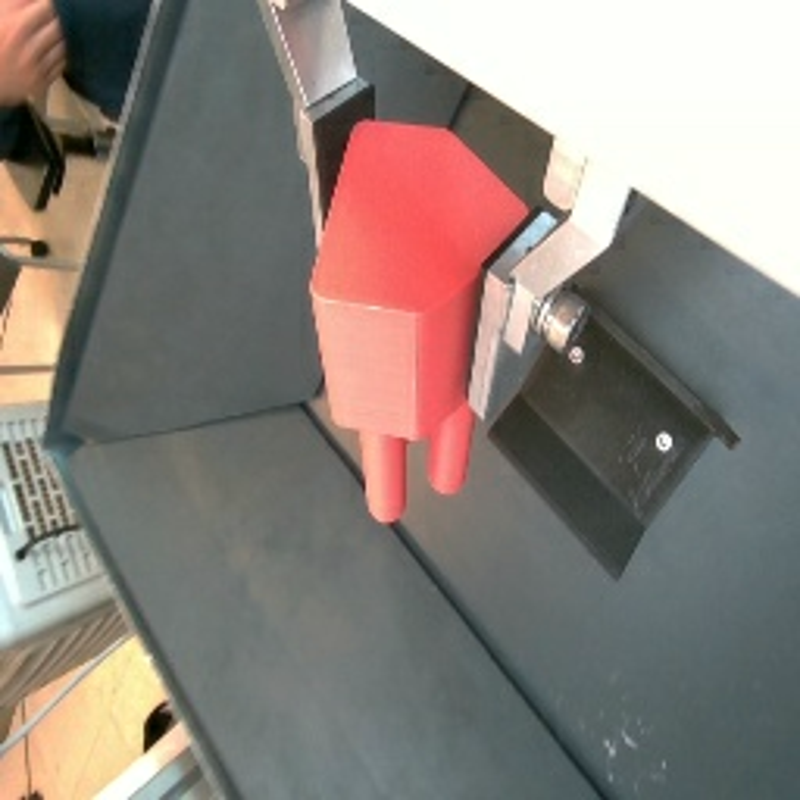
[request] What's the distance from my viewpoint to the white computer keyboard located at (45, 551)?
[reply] Roughly 82.5 cm.
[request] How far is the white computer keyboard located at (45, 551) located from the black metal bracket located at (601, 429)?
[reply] Roughly 89.7 cm.
